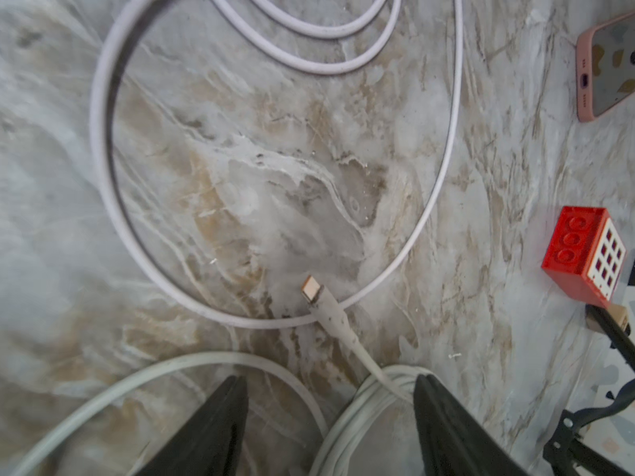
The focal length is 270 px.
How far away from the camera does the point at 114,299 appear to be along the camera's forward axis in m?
0.105

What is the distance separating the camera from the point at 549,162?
0.231m

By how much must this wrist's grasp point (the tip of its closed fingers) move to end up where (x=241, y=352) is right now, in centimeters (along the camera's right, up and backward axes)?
(-4.2, 0.0, -3.4)

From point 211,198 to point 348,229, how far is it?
0.070m

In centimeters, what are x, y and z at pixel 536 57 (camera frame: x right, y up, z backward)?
(17.3, 13.3, -19.9)

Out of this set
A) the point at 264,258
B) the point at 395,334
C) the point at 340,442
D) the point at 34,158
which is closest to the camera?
the point at 34,158

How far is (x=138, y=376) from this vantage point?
105 mm

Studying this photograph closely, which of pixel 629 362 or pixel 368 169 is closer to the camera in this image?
pixel 368 169

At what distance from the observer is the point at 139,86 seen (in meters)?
0.098

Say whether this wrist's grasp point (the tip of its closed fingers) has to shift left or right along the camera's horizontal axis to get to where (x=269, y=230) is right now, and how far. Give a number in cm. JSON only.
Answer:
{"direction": "left", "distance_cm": 2.8}

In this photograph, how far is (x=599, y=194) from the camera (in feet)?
0.955

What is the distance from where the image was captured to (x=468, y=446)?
6.2 centimetres

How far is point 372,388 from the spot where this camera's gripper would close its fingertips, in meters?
0.078

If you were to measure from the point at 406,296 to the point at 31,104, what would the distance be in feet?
0.608

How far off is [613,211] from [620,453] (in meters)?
0.348

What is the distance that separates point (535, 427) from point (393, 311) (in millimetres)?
294

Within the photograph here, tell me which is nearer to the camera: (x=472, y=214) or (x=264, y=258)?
(x=264, y=258)

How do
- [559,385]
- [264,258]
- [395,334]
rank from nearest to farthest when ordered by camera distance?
1. [264,258]
2. [395,334]
3. [559,385]

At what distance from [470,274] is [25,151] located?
0.800 ft

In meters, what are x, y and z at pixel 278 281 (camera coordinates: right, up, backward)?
(-0.019, -0.020, -0.132)

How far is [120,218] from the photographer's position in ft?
0.333

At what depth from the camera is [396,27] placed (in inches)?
5.52

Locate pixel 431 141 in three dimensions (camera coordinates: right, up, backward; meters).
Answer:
(0.072, 0.057, -0.163)

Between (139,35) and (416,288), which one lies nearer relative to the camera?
(139,35)

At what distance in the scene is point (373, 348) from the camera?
0.166 metres

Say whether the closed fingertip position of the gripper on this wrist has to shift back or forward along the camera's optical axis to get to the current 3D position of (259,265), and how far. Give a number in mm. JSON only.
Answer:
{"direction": "forward", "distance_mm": 31}

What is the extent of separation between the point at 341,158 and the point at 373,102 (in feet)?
0.112
